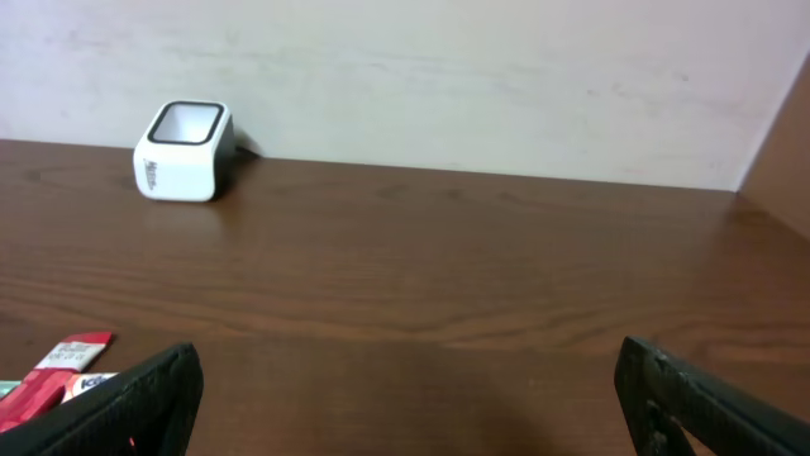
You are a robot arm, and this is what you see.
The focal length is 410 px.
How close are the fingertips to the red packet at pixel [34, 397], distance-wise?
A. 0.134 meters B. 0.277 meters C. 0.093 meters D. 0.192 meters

B

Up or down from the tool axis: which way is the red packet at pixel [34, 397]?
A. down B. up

A

